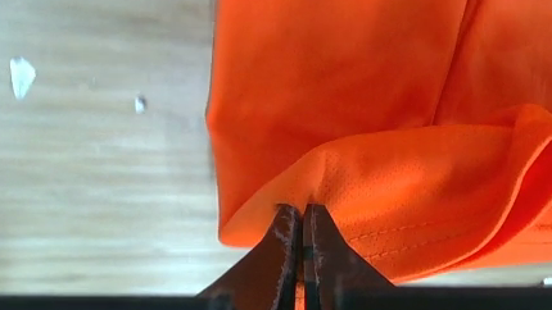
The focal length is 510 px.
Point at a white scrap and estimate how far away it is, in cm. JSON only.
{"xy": [22, 71], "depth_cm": 20.1}
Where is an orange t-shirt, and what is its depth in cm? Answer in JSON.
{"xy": [440, 4], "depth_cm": 22.2}
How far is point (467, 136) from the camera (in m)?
0.17
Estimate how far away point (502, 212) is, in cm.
16.3
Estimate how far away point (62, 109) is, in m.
0.21
